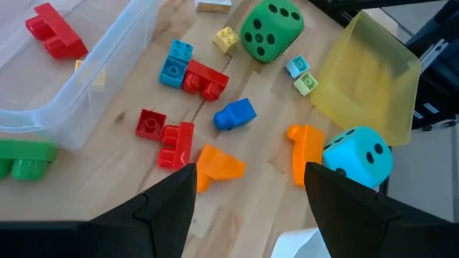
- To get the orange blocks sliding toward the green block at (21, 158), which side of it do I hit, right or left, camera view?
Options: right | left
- right
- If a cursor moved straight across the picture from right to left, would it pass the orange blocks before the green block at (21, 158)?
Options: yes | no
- yes
